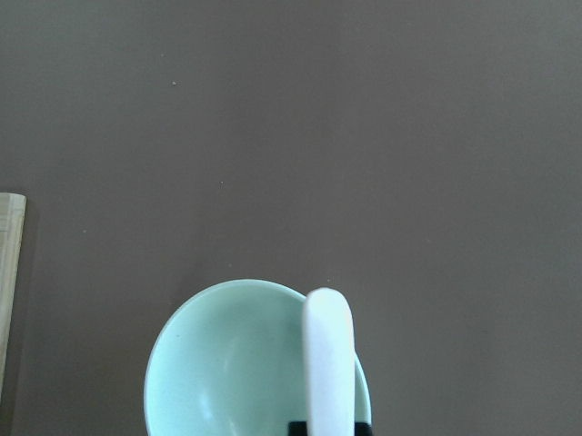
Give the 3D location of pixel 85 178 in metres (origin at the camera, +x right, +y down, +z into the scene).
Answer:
(-0.175, -0.032, 0.355)

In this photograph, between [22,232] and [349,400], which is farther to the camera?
[22,232]

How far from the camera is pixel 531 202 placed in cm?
25.1

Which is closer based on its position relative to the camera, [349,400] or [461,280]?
[349,400]

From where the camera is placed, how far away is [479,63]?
0.882 feet

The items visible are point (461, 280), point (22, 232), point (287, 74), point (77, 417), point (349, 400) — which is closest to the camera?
point (349, 400)

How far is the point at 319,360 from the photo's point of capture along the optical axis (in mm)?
141

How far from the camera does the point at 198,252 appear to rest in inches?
12.37

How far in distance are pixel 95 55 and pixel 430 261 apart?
325 millimetres

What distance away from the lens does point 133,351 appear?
1.054ft

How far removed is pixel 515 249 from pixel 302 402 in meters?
0.163

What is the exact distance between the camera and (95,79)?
0.364 m

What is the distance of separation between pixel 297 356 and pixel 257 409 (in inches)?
1.76

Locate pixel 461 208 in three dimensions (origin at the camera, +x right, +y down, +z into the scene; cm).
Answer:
(10.6, -0.5, 26.2)

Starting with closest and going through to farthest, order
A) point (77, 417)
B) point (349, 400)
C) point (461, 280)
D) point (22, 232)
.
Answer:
point (349, 400) → point (461, 280) → point (77, 417) → point (22, 232)

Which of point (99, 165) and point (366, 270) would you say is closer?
point (366, 270)

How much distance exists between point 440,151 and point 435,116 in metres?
0.023

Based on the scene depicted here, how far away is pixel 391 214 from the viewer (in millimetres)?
274

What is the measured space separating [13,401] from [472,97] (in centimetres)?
42.6

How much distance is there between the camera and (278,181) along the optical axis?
301mm

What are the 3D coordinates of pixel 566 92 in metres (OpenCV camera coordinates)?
(0.165, -0.075, 0.252)

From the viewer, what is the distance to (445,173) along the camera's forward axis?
267 mm

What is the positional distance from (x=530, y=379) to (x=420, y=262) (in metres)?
0.089
